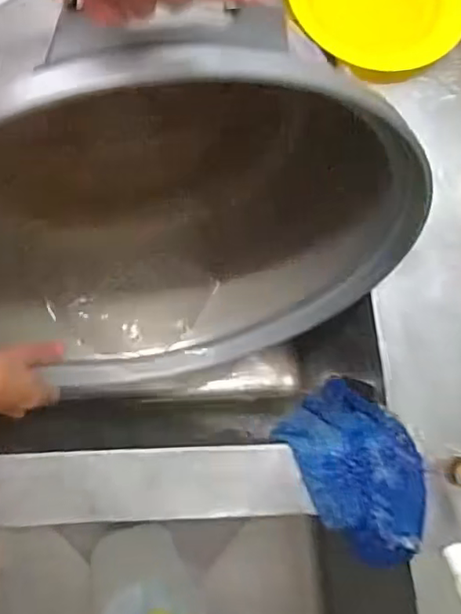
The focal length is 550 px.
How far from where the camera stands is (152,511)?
0.566m

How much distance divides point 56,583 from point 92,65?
2.546 ft

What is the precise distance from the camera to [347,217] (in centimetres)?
58.5

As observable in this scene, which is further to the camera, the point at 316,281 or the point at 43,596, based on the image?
the point at 43,596

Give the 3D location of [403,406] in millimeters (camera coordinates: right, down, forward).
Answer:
(168, 84, 651)

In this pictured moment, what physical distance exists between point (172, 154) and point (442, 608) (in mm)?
500

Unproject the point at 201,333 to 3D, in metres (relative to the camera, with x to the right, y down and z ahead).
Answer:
(-0.042, 0.018, 0.692)

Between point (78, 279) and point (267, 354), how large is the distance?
0.334 meters

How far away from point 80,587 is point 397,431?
512 mm

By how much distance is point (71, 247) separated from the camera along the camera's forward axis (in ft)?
2.166

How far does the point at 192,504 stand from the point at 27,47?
436 mm

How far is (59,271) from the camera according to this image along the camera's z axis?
26.08 inches

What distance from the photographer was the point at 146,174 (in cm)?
63.3

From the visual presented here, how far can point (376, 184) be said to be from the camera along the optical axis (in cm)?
54.9

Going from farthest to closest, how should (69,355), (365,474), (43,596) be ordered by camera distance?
1. (43,596)
2. (69,355)
3. (365,474)

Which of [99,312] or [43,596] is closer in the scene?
[99,312]

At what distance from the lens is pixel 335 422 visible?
2.049ft

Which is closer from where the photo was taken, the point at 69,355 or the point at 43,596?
the point at 69,355

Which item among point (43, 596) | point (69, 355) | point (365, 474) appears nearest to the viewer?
point (365, 474)

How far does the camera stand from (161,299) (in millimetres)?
686

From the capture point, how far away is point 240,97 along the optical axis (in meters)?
0.551

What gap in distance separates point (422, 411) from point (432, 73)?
1.202ft

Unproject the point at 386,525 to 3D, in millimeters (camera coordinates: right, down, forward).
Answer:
(125, 172, 577)
